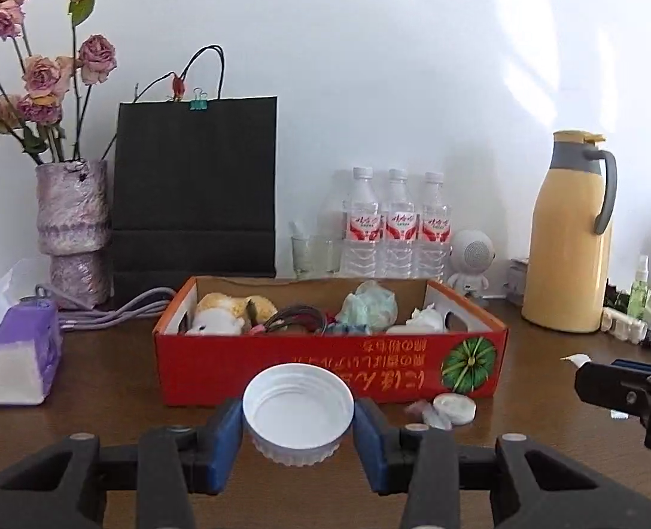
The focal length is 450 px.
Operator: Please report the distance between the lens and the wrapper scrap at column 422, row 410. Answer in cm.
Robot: Approximately 37.6 cm.
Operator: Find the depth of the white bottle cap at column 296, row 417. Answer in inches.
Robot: Approximately 5.7 in.
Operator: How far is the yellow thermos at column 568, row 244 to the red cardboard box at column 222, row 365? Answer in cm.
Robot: Approximately 53.4 cm.
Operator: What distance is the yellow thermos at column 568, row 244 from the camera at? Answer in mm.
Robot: Approximately 612 mm.
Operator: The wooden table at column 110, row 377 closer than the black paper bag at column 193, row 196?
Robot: Yes.
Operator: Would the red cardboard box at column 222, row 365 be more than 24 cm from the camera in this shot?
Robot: Yes.
